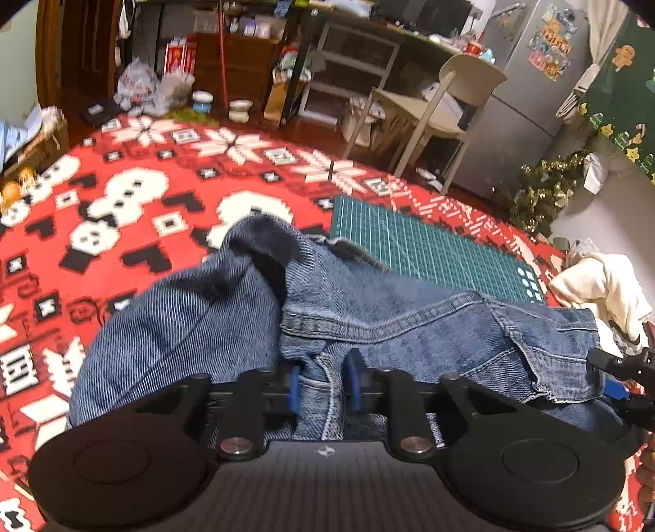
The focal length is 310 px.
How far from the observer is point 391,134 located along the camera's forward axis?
1.49 metres

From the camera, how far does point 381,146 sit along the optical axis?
158.0cm

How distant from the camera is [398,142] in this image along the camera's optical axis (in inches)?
58.98

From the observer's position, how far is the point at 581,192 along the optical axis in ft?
3.67

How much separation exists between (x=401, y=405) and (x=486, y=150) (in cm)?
179.0

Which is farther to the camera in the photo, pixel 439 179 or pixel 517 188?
pixel 439 179

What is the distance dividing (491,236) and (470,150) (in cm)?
137.5

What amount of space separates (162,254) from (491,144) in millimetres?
1748

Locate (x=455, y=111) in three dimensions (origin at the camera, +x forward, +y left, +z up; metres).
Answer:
(1.335, -0.687, 0.936)

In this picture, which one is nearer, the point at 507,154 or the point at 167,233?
the point at 167,233

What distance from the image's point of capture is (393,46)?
1325mm

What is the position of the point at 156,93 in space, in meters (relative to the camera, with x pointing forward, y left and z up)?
(1.335, 1.009, 1.142)

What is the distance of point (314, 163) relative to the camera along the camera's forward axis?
0.36 m

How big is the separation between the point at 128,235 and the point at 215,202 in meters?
0.09

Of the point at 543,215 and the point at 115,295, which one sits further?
the point at 543,215

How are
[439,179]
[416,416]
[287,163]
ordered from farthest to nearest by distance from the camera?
[439,179] > [287,163] > [416,416]

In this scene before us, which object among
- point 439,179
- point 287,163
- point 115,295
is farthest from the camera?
point 439,179

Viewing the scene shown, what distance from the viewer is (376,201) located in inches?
13.59

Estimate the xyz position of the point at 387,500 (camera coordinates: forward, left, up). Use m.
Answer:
(0.044, -0.011, -0.039)

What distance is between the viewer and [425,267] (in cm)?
29.0

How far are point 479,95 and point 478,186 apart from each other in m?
0.80

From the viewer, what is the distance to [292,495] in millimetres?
46

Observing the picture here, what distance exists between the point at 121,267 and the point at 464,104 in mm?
1746
